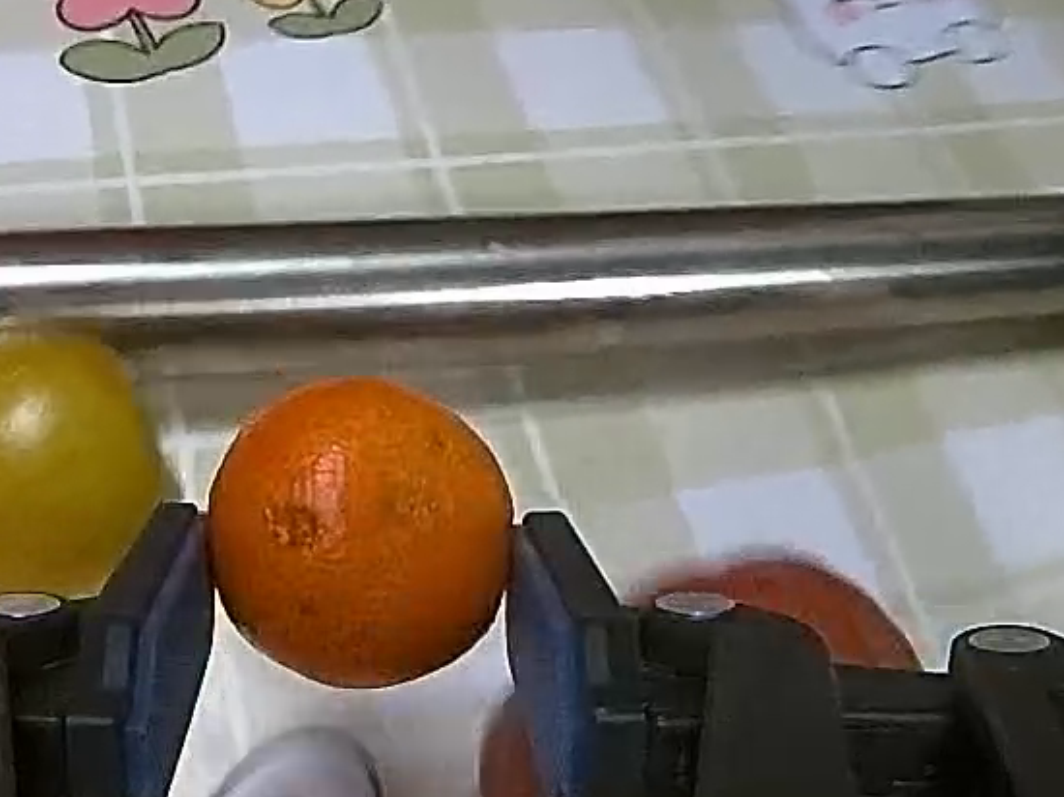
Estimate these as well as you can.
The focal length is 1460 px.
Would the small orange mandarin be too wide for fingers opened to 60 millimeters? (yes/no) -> No
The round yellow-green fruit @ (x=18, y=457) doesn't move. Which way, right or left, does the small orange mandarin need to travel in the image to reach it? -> Left
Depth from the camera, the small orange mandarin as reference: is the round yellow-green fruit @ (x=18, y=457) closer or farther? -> Farther
